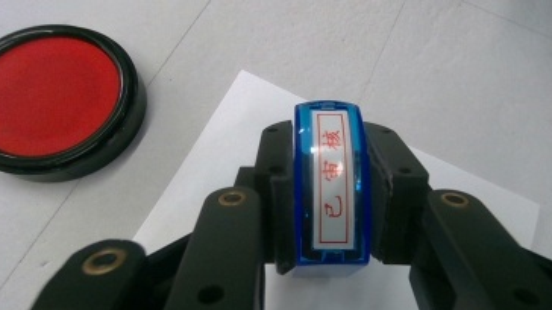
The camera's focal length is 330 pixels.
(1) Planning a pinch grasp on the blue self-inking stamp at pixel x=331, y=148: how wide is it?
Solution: About 0.8in.
